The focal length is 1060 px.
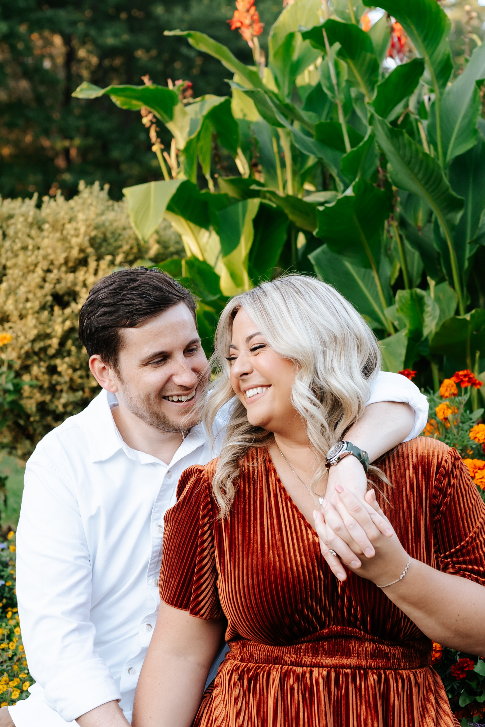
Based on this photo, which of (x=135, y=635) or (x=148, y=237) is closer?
(x=135, y=635)

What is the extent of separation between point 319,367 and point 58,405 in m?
3.56

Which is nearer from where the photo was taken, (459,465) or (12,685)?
(459,465)

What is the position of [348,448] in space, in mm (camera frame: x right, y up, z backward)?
(195, -157, -1929)

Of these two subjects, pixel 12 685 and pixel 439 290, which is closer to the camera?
pixel 12 685

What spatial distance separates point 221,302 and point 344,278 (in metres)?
0.49

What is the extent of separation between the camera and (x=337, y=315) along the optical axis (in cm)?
207

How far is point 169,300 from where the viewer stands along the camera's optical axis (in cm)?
241

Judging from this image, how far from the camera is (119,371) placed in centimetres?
241

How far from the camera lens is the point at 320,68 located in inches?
163

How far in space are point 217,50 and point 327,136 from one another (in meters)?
0.59

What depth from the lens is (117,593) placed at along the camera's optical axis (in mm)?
2330

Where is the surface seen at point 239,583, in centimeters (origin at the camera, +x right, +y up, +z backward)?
(-1, -42, -198)

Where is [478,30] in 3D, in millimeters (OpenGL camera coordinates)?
(1107, 1550, -5147)

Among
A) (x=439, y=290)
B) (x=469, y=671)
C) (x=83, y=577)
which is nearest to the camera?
(x=83, y=577)

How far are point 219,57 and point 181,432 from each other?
187 cm

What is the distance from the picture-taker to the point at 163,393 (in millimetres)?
2375

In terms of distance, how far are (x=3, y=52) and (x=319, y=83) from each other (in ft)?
58.6

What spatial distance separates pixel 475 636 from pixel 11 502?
14.0ft

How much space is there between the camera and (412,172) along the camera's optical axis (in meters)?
3.39

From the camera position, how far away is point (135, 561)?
2.34 metres

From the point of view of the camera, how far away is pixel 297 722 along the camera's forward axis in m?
1.90

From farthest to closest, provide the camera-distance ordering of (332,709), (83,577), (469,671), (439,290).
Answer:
(439,290), (469,671), (83,577), (332,709)
